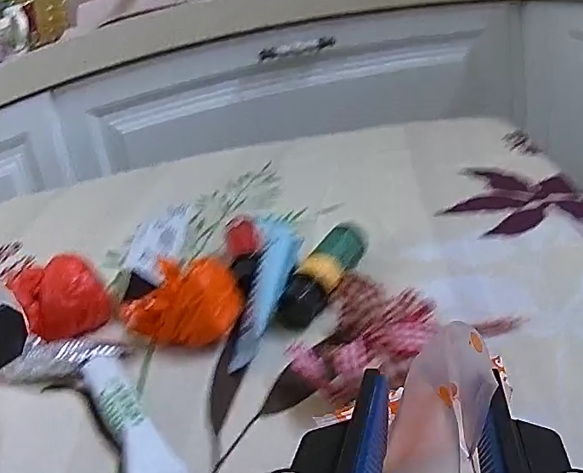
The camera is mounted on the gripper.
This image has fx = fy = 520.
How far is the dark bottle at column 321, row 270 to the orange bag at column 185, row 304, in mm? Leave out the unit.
69
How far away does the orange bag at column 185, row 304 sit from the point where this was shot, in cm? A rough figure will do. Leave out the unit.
25
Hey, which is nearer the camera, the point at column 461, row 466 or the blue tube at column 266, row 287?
point at column 461, row 466
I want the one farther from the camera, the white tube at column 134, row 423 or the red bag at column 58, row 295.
red bag
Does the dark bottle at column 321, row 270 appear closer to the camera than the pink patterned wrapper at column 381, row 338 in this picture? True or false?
False
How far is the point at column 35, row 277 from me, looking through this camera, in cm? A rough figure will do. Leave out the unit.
28
